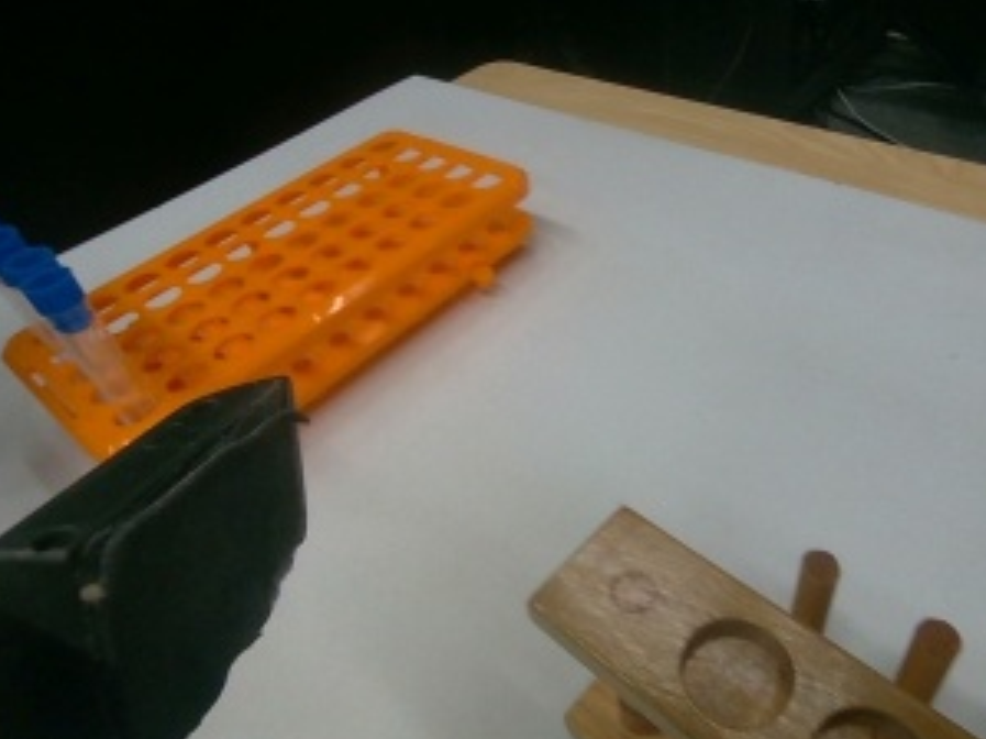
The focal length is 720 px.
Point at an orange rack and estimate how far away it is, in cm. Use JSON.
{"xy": [281, 295], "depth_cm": 33.0}
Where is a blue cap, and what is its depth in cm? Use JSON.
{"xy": [54, 291], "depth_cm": 23.9}
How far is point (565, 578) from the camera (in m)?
0.17
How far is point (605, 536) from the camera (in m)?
0.17
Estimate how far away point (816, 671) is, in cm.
14.4
